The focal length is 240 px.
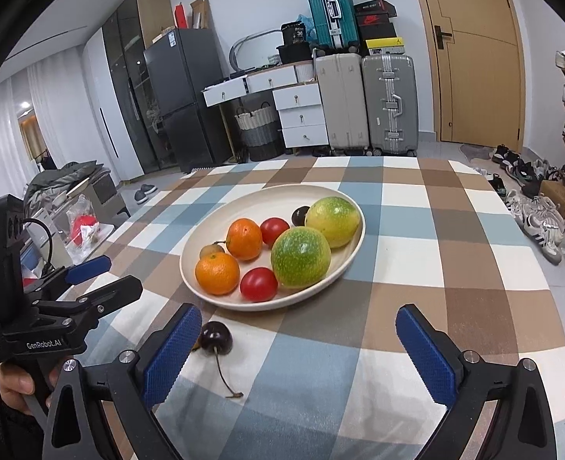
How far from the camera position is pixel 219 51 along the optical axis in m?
2.289

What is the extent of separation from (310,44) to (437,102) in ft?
4.968

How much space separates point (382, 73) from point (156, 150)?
293.2 centimetres

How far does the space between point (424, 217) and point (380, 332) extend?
0.175 meters

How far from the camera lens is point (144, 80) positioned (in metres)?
2.188

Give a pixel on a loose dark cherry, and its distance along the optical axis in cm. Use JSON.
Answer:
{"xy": [216, 338], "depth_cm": 17.3}

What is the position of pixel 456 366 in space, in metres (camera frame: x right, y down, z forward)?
(0.056, 0.045, 0.053)

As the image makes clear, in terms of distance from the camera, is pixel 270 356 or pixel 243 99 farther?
pixel 243 99

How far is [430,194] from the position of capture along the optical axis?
30.7 centimetres

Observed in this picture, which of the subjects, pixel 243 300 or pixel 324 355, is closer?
pixel 324 355

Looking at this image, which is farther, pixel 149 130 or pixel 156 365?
pixel 149 130

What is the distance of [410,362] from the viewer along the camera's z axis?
137 mm

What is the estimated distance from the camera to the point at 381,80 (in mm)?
1660

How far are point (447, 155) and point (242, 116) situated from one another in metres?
2.104

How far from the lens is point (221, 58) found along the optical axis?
2343 millimetres

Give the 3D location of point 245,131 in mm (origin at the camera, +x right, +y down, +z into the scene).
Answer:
(-414, -1078, 2434)

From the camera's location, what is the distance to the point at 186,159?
2.744 meters

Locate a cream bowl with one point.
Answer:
[226, 220]

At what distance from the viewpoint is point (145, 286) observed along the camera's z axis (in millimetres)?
278
